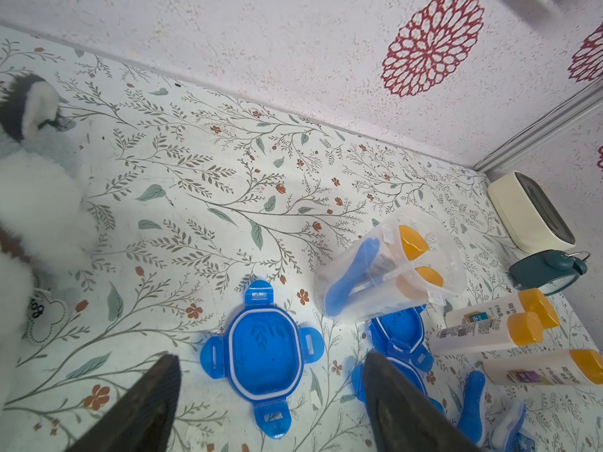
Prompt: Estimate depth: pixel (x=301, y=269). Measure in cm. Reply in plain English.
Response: Looking through the camera, pixel (x=301, y=269) is about 31.8 centimeters away.

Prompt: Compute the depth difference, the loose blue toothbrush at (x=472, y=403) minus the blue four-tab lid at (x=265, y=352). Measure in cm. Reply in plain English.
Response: The extra depth of the loose blue toothbrush at (x=472, y=403) over the blue four-tab lid at (x=265, y=352) is 9.3 centimeters.

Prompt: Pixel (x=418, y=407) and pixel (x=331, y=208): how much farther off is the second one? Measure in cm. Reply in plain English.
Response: From the camera, pixel (x=331, y=208) is more distant than pixel (x=418, y=407) by 32.7 centimeters.

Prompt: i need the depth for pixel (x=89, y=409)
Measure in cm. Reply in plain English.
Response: Pixel (x=89, y=409) has a depth from the camera of 17.1 centimeters.

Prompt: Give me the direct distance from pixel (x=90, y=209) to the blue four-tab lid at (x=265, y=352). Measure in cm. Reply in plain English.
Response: The vector from pixel (x=90, y=209) to the blue four-tab lid at (x=265, y=352) has a length of 21.5 centimeters.

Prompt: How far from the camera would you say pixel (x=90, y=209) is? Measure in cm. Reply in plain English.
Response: The distance between the camera and pixel (x=90, y=209) comes out to 22.8 centimeters.

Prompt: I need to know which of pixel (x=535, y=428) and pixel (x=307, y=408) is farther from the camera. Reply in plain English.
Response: From the camera's viewpoint, the farther of pixel (x=535, y=428) and pixel (x=307, y=408) is pixel (x=535, y=428).

